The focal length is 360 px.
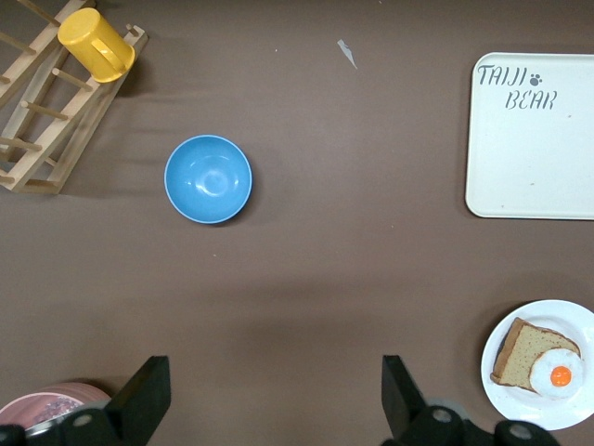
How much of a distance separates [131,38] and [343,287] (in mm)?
526

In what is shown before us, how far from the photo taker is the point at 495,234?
600 millimetres

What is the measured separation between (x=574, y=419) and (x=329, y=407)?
1.319ft

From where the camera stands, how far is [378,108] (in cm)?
58.8

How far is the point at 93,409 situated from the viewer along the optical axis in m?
0.110

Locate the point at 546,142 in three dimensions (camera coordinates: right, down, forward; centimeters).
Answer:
(40.6, -14.0, 58.8)

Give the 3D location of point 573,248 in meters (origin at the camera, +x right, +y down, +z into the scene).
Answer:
(0.461, 0.036, 0.601)

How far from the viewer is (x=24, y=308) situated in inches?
24.26

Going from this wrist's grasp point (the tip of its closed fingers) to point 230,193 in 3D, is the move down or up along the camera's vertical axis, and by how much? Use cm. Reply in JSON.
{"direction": "up", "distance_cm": 11.7}

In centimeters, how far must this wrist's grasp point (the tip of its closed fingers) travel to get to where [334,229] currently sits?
44.7

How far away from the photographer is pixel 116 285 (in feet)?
2.008

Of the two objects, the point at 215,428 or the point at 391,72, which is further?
the point at 215,428

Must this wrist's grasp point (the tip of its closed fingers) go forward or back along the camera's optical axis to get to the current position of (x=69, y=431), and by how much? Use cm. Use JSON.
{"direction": "back", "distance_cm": 6.5}

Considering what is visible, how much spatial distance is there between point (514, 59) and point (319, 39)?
0.318m

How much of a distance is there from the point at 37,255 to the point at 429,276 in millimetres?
669

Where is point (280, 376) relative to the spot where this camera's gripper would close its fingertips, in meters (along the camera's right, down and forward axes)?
(-0.023, 0.196, 0.455)

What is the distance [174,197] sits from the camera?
561 mm

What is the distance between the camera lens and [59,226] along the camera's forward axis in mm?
607

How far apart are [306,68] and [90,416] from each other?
0.579 meters

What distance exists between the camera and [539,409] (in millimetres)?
598

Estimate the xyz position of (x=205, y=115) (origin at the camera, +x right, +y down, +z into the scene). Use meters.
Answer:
(-0.156, -0.184, 0.592)

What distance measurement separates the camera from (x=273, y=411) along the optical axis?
2.046 ft

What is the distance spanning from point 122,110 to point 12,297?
376 millimetres
